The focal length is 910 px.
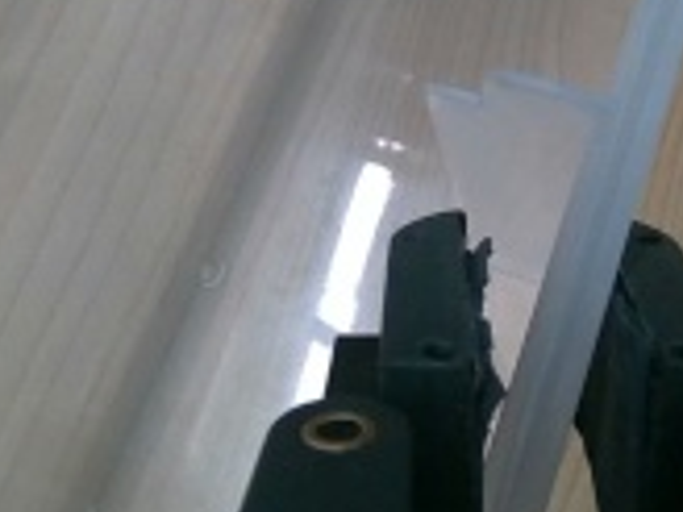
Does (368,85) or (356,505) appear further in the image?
(368,85)

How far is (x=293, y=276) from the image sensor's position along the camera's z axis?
18.7 centimetres

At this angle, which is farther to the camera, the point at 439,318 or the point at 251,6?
the point at 251,6

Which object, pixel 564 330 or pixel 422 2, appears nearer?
pixel 564 330

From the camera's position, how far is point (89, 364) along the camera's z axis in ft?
0.63

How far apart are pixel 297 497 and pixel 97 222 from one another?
142 mm

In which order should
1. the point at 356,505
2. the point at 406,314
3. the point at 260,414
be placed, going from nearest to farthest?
the point at 356,505
the point at 406,314
the point at 260,414

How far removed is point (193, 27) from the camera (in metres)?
0.20

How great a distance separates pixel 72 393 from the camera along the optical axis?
190mm

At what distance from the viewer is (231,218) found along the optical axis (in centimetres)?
19.2

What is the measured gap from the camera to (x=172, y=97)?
0.20 meters

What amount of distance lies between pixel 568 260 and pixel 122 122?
0.14 metres

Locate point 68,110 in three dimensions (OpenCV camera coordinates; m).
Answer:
(-0.059, -0.032, 0.204)

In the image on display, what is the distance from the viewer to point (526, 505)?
0.271 ft

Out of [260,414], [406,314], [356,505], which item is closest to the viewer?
[356,505]

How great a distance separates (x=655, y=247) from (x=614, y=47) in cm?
10.4

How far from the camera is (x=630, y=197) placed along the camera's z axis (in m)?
0.09

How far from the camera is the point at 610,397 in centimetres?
8.6

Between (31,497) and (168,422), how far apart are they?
3.1cm

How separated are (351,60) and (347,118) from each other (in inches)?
0.52

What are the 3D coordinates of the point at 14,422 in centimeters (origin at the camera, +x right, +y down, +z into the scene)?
(-6.6, 3.4, 19.2)

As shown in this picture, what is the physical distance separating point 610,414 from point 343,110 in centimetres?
11.9

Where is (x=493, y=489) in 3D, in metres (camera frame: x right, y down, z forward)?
(0.014, 0.021, 0.083)
